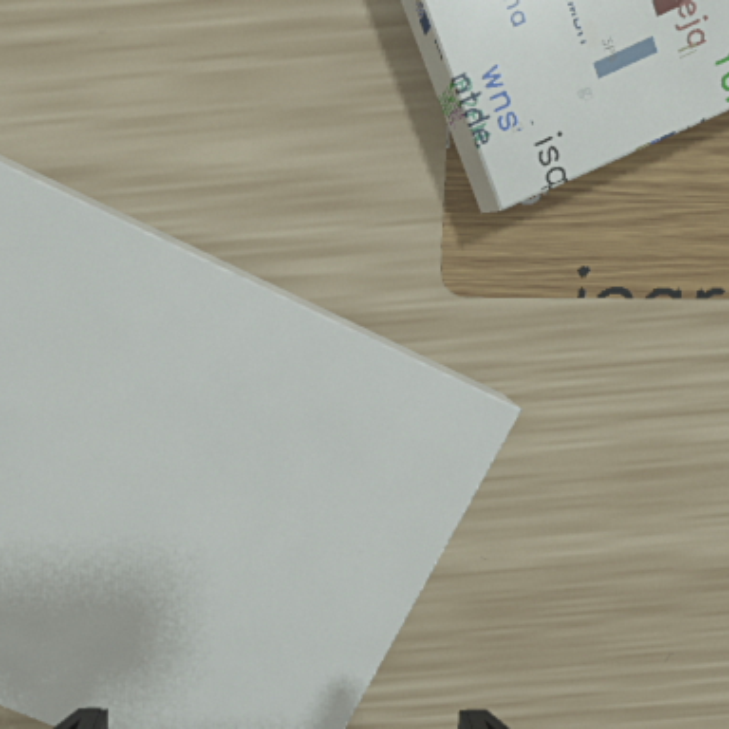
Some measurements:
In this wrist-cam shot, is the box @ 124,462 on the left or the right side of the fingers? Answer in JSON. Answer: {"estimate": "left"}
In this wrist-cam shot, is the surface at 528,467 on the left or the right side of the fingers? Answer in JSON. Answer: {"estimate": "right"}
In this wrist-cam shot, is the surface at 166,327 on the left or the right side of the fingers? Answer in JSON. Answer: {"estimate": "left"}
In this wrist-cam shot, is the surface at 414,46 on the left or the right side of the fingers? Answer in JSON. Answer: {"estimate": "right"}
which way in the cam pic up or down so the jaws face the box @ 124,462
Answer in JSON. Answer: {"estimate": "up"}
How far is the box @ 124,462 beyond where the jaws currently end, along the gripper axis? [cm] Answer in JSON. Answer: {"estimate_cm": 7.4}
